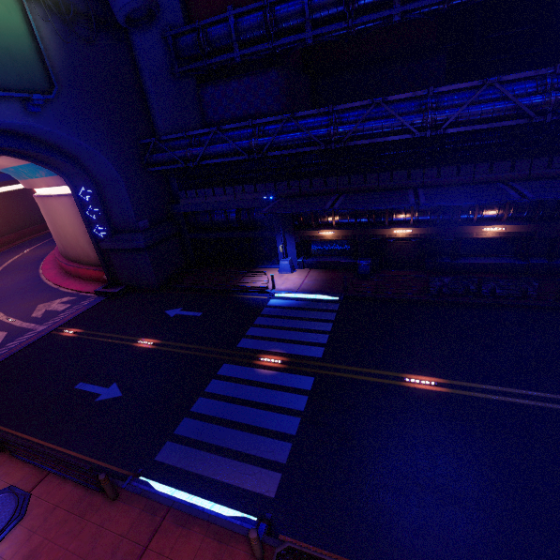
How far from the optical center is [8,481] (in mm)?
10434

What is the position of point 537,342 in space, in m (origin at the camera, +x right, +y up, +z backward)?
(11.31, -2.74, -13.22)

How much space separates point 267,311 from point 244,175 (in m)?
10.2

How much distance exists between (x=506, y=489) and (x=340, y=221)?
53.2 ft

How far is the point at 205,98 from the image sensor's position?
23331mm

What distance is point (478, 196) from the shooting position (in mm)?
14186

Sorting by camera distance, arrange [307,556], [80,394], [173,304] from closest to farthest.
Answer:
[307,556], [80,394], [173,304]

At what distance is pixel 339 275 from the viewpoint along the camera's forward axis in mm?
21472

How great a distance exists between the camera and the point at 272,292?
67.1 feet

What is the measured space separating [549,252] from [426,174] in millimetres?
8715

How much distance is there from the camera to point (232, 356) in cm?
1517

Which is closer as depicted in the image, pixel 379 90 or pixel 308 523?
pixel 308 523

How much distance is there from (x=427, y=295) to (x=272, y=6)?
20.1 m

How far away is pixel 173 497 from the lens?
363 inches

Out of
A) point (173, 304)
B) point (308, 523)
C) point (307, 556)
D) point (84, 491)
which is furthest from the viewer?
point (173, 304)

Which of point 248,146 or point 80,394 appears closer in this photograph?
point 80,394

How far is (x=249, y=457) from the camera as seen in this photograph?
33.7 feet

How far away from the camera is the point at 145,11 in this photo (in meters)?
17.8

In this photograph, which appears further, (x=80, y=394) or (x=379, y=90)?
(x=379, y=90)

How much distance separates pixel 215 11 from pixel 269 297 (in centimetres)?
2074

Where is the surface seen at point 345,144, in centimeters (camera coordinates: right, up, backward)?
(379, 781, -1718)

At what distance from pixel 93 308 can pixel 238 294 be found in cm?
1115

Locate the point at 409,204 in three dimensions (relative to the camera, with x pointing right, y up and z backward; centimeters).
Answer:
(640, 377, -1479)
